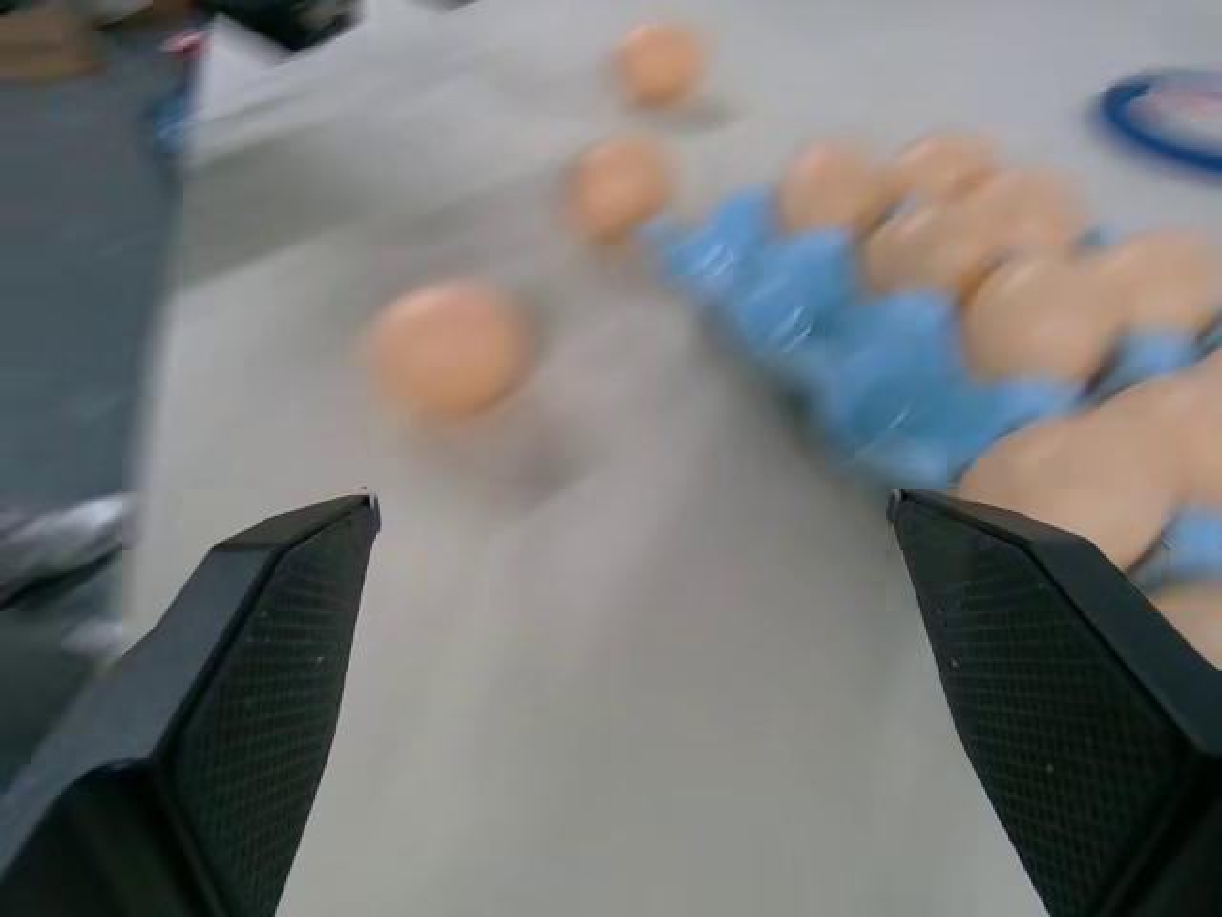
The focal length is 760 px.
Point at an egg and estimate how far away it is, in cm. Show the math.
Pixel: (447, 348)
Edge pixels: (429, 285), (467, 417)
Apparent span = sqrt((467 - 429)**2 + (417 - 285)**2) = 137 px
Physical span ~ 4.3 cm
Distance = focal length * physical span / apparent span = 760 * 4.3 / 137 = 23.9 cm
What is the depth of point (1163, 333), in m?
0.213
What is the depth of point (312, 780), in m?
0.078
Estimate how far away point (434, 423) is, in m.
0.258
